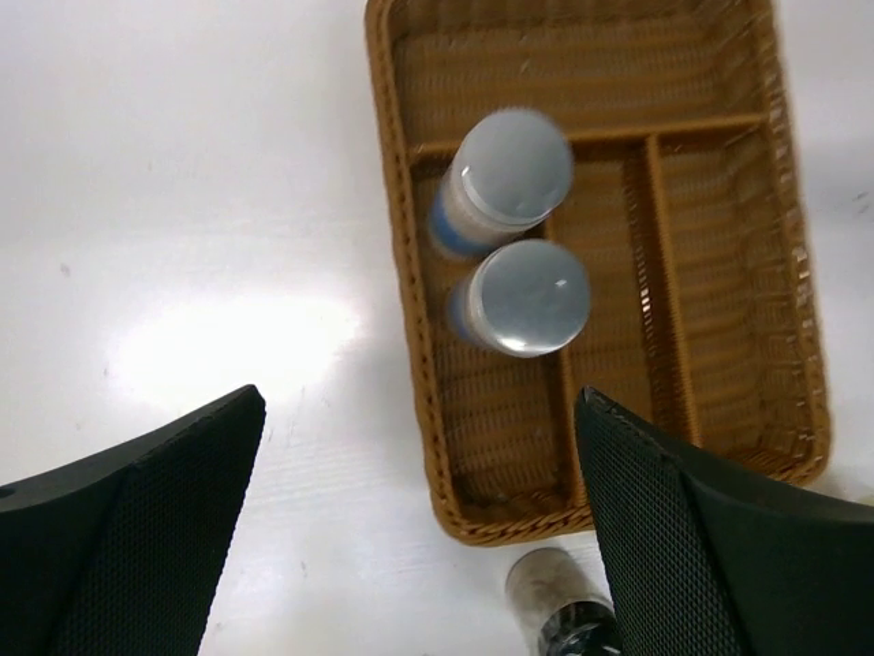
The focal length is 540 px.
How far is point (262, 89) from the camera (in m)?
0.41
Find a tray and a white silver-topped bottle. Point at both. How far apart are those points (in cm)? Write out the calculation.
Tray: pixel (680, 217), depth ≈ 43.1 cm
White silver-topped bottle: pixel (508, 176), depth ≈ 26.5 cm
Gap in the image plane ≈ 16.2 cm
Depth gap = 43.1 - 26.5 = 16.6 cm
Distance = sqrt(gap in the image plane^2 + depth gap^2) = sqrt(16.2^2 + 16.6^2) = 23.2 cm
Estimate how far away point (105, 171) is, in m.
0.40
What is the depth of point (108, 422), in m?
0.40
